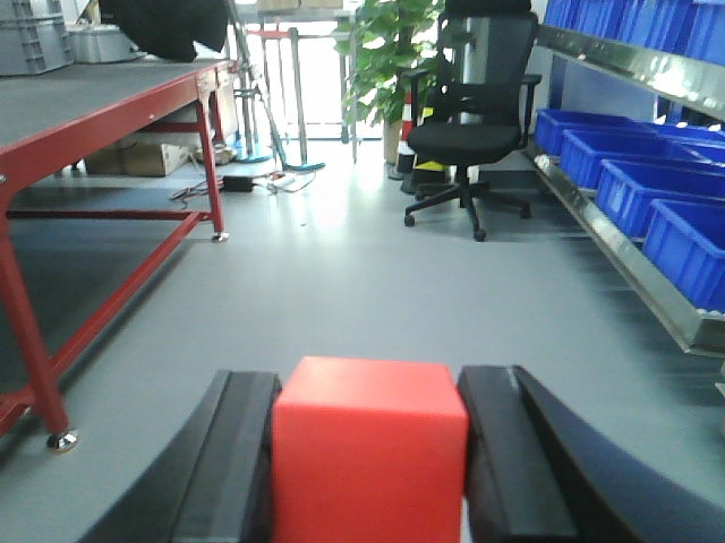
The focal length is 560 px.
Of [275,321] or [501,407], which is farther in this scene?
[275,321]

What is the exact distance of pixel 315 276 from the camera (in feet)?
7.561

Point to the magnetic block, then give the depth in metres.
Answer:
(368, 442), 0.090 metres

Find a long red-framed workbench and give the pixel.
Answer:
(102, 96)

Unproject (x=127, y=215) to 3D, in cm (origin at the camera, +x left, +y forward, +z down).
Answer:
(110.4, 266.4, -16.9)

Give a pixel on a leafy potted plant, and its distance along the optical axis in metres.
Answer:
[380, 57], 3.289 metres

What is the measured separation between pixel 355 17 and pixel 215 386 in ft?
11.595

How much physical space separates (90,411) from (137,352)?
283mm

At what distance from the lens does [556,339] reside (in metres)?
1.856

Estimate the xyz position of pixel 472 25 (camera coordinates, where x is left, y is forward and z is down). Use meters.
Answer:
(-0.537, 2.713, -1.089)

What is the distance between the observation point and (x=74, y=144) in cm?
150.6

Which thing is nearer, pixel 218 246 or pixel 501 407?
pixel 501 407

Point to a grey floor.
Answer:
(340, 283)

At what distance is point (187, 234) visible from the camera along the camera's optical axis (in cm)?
275.7

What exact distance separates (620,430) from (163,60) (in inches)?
98.02

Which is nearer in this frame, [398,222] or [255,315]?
[255,315]

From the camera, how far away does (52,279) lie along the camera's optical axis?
2.356 metres

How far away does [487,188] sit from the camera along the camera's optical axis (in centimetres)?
303.5

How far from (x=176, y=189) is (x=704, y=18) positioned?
2.774m

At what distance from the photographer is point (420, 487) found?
9.2cm

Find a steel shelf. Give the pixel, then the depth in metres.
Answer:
(646,283), 1.552 metres

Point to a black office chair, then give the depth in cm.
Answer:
(476, 113), 280.2 cm

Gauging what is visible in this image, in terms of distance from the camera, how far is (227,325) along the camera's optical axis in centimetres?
199.7
